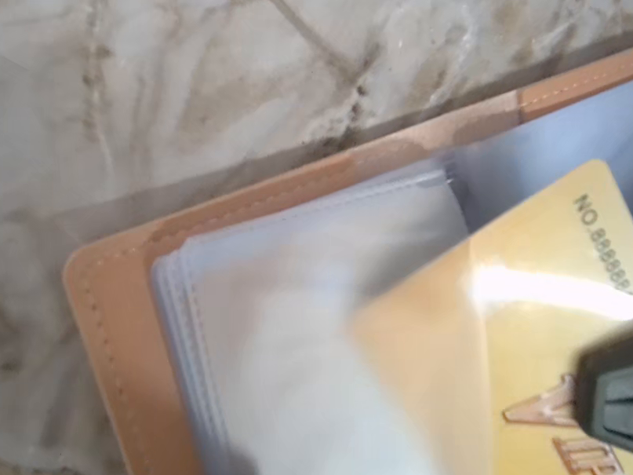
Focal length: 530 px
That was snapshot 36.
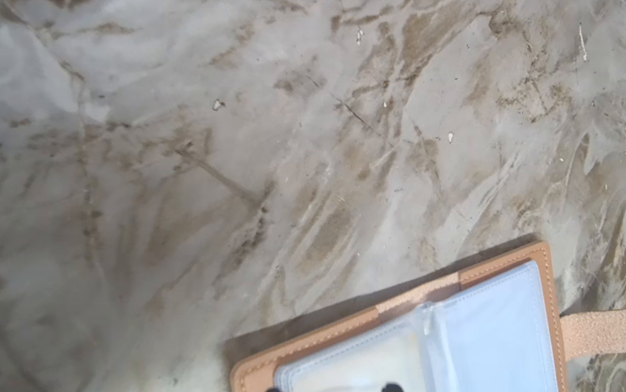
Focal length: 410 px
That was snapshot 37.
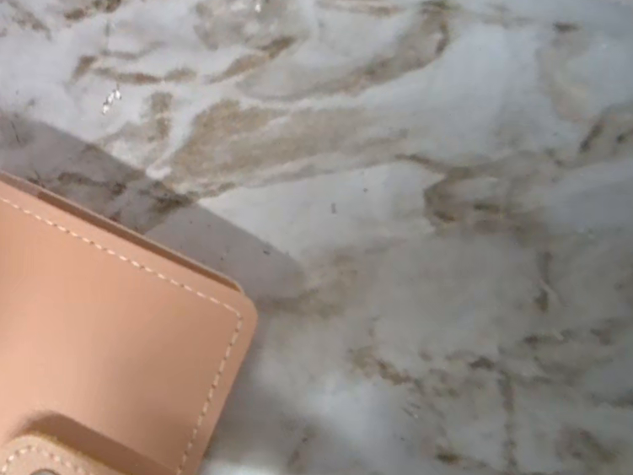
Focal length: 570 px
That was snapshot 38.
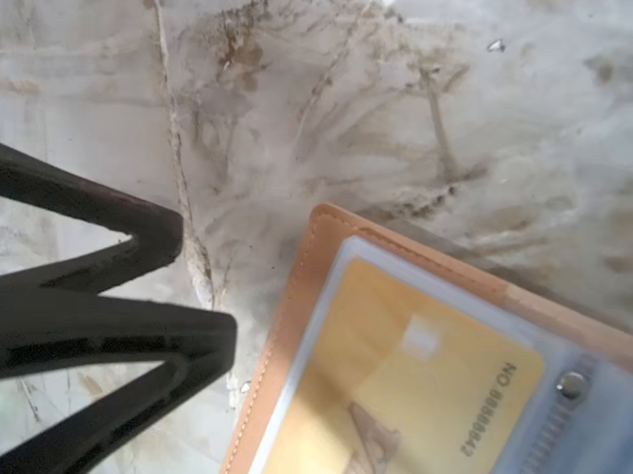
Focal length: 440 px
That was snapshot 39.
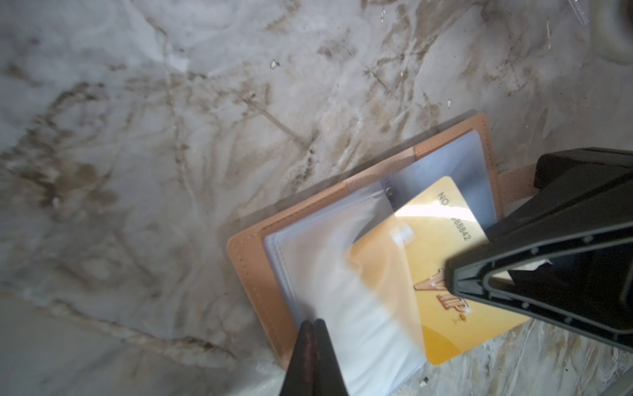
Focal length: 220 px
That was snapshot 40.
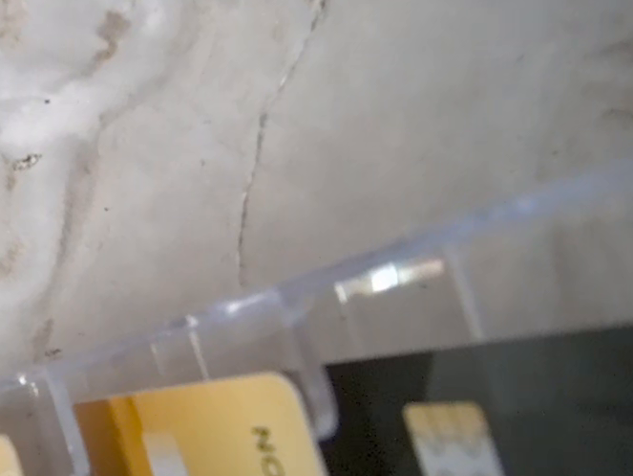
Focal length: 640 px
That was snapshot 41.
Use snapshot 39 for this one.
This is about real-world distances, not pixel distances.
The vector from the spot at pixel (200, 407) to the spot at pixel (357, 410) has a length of 6.7 centimetres.
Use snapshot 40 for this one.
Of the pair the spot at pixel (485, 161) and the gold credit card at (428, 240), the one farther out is the spot at pixel (485, 161).
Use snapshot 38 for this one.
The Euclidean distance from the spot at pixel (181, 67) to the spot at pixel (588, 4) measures 8.0 centimetres.
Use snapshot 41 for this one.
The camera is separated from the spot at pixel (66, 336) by 12.3 centimetres.
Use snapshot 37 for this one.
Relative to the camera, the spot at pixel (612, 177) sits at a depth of 22.2 centimetres.
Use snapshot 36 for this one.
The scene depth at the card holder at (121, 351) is 9.1 centimetres.
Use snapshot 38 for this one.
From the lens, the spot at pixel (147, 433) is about 11.1 centimetres away.
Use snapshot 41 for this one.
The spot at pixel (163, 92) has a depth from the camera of 13.6 centimetres.
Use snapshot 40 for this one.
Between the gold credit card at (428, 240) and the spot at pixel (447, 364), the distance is 9.8 centimetres.
